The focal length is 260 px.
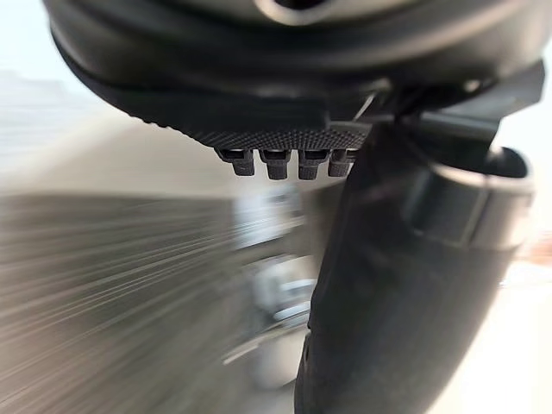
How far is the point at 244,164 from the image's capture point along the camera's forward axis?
11.7 centimetres

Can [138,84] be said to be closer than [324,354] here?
Yes

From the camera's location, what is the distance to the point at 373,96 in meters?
0.04

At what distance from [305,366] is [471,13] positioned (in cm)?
9.1

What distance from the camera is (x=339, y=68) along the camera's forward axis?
40 millimetres

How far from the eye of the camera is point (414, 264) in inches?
1.98

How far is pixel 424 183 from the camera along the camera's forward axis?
4.5 cm

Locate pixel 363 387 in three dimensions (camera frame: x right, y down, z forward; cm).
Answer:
(1.9, 4.2, 6.3)

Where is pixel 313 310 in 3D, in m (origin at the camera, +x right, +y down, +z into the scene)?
(0.007, 0.025, 0.071)

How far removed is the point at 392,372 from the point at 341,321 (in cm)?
1.6

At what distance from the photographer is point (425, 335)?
0.183 feet

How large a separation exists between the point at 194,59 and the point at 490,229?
58 mm

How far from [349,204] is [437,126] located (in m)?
0.02

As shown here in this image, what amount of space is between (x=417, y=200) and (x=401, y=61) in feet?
0.07

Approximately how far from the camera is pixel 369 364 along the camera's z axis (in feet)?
0.20

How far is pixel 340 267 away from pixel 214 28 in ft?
0.17

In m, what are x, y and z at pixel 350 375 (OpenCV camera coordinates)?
(0.016, 0.039, 0.064)

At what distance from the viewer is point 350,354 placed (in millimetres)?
62

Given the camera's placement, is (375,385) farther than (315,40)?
Yes

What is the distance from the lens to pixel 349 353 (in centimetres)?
6.2
